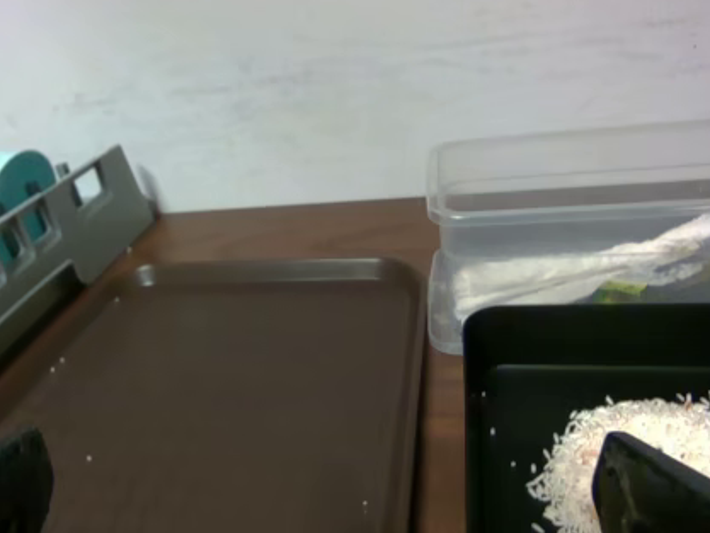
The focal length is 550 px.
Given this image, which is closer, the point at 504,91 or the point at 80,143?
the point at 504,91

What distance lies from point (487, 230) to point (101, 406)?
0.28m

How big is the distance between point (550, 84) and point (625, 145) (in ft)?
0.34

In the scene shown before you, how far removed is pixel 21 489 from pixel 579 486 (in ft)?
0.87

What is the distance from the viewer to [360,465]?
0.999ft

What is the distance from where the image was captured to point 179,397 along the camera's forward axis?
369 mm

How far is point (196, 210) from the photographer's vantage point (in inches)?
25.75

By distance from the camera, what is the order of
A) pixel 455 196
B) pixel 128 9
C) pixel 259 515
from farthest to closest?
pixel 128 9
pixel 455 196
pixel 259 515

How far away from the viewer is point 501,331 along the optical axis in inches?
13.88

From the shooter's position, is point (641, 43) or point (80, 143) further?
point (80, 143)

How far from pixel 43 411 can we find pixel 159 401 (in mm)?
86

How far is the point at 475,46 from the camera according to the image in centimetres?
53.1

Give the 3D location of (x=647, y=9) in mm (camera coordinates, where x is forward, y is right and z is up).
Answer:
(502, 253, 224)

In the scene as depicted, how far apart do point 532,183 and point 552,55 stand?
0.15m

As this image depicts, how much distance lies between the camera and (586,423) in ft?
1.03

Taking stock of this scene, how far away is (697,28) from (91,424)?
1.925 ft

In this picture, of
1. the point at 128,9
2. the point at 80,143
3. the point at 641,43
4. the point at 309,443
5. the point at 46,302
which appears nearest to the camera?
the point at 309,443

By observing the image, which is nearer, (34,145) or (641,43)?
(641,43)

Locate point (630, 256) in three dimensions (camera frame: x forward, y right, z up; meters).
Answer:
(0.351, 0.168, 0.006)

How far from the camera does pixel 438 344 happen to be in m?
0.38

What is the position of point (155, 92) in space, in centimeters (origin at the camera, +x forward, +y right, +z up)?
(58.9, -21.8, 18.9)

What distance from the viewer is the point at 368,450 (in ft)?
1.03

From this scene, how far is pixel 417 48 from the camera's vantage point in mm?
537
